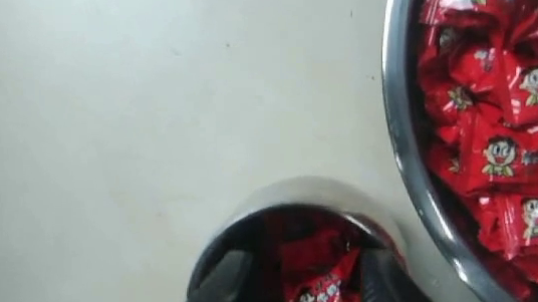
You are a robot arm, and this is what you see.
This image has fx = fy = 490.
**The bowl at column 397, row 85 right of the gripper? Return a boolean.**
True

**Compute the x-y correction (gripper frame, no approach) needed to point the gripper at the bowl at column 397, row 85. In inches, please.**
1.3 in to the right, then 1.3 in up

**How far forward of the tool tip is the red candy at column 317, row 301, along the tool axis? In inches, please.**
~2.0 in

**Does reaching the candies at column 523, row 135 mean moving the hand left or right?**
Right

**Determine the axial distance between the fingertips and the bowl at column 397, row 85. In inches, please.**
~2.8 in

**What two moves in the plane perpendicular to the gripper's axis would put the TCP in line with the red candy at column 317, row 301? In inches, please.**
0.1 in to the right, then 1.7 in down

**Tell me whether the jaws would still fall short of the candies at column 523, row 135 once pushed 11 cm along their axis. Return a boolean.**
False

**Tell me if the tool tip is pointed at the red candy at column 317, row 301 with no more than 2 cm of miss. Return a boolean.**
False

